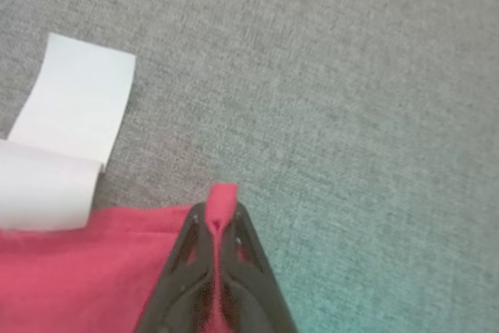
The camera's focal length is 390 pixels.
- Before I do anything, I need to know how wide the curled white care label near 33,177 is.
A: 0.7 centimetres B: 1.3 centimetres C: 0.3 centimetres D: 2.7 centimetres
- D
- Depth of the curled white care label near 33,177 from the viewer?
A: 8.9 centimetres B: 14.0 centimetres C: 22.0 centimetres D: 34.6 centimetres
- A
